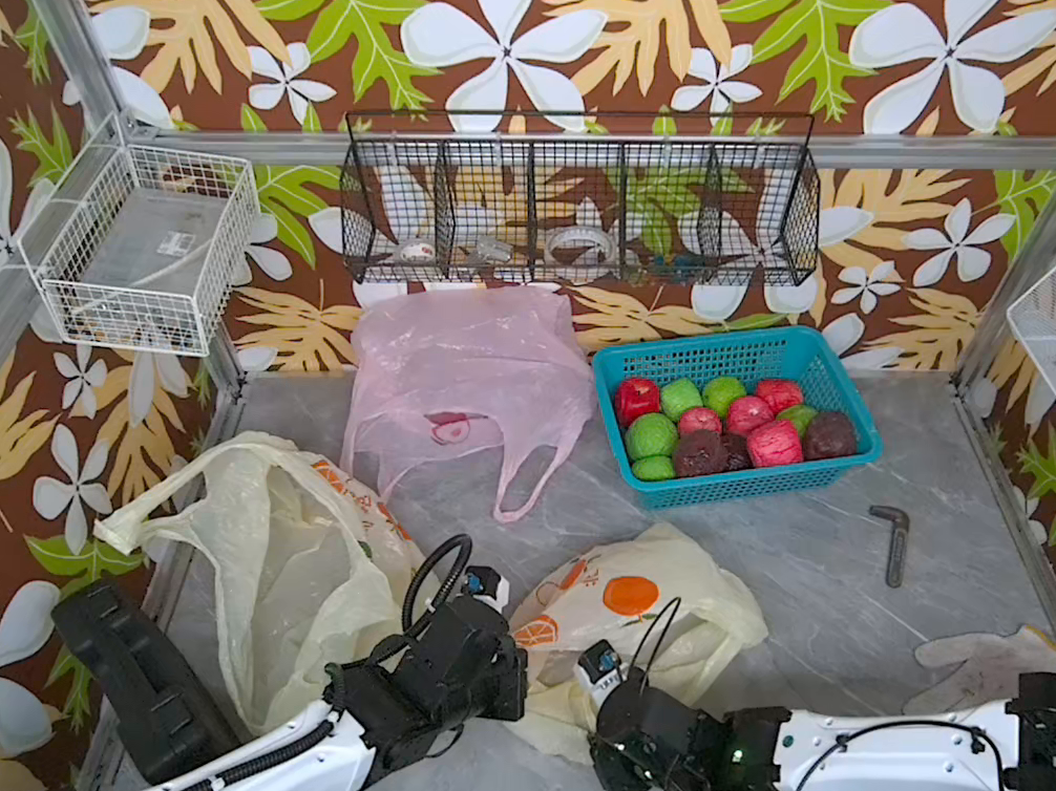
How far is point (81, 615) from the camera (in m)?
0.762
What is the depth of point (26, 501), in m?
0.802
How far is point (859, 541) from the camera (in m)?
1.044
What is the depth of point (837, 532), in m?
1.055
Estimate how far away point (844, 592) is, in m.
0.986
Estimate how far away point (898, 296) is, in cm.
114.9
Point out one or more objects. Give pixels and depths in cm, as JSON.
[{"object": "pink plastic bag", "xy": [521, 360], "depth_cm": 109.6}, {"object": "dark purple fruit toy", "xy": [702, 451], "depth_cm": 99.3}, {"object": "pink red fruit toy", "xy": [698, 418], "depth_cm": 108.9}, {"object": "green apple toy", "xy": [720, 392], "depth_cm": 113.3}, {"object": "red apple", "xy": [634, 396], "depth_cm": 111.2}, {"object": "green bumpy fruit toy", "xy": [680, 397], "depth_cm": 111.9}]
